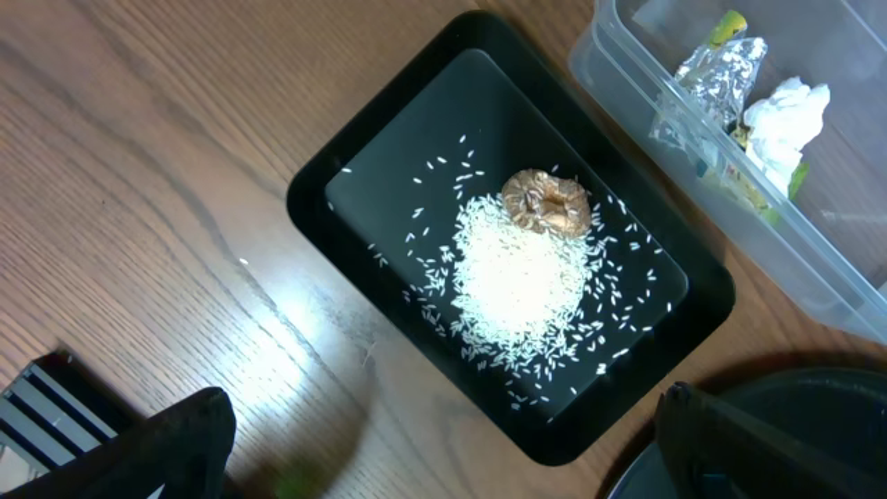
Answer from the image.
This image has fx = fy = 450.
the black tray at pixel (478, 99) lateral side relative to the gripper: right
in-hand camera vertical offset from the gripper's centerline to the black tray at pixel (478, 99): 0.028 metres up
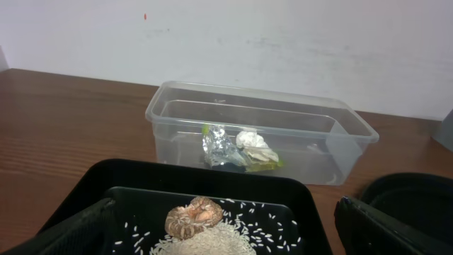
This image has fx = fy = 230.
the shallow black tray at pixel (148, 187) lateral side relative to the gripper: left
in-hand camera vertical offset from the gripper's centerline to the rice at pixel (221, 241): 0.148 metres down
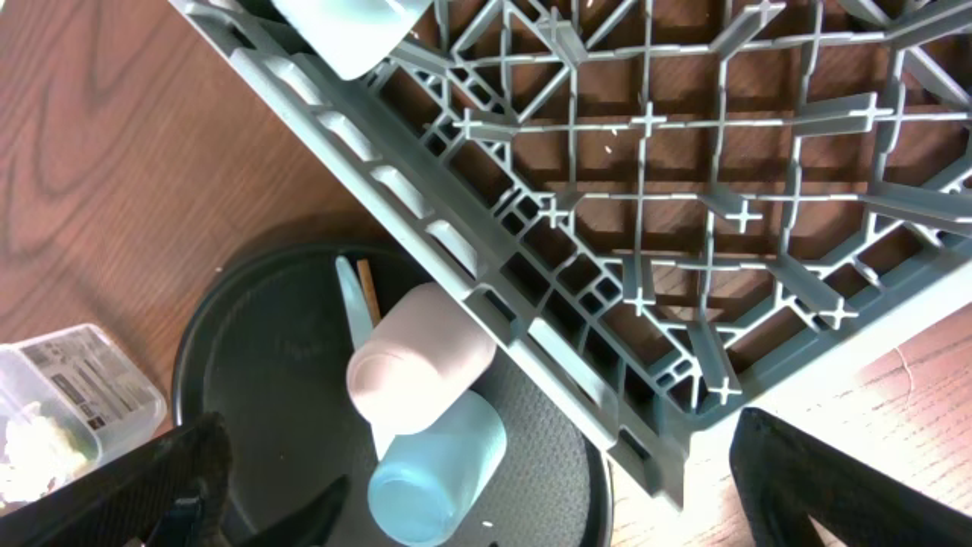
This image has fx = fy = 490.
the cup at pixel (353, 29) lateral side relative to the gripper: left
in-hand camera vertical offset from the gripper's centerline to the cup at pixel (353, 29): 0.078 metres up
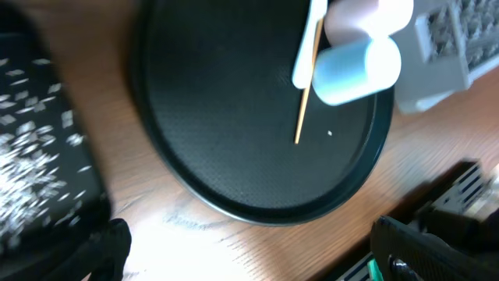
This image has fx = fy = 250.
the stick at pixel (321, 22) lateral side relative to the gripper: right
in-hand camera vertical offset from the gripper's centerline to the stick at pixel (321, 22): 0.066 metres up
